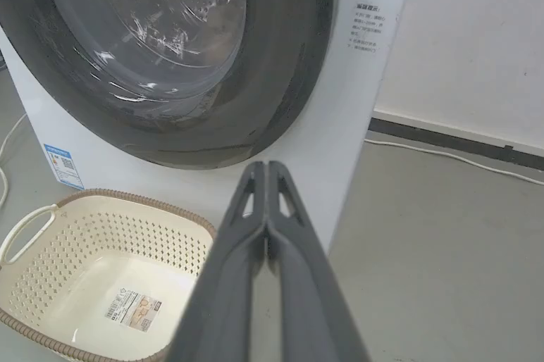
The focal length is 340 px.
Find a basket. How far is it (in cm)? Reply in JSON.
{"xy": [91, 287], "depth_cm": 60.8}
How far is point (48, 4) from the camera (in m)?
0.47
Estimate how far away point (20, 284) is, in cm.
50.6
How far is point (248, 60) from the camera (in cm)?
37.9
